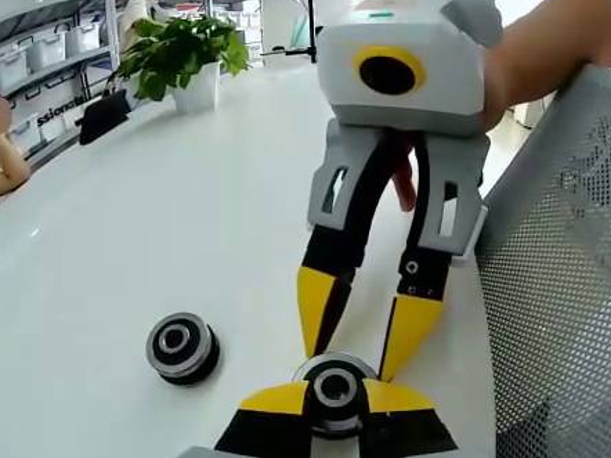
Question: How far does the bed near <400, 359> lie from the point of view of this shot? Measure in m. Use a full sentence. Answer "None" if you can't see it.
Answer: None

Question: Quick one: the wheel near <333, 390> or the spot at <223, 259>, which is farther out from the camera? Use a full sentence. Answer "None" if you can't see it.
Answer: Of the spot at <223, 259> and the wheel near <333, 390>, the more distant from the viewpoint is the spot at <223, 259>.

Question: The spot at <585, 158> closer than 0.29 m to the lens?
Answer: yes

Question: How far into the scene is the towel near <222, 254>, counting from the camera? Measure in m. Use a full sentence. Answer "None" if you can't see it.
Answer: None

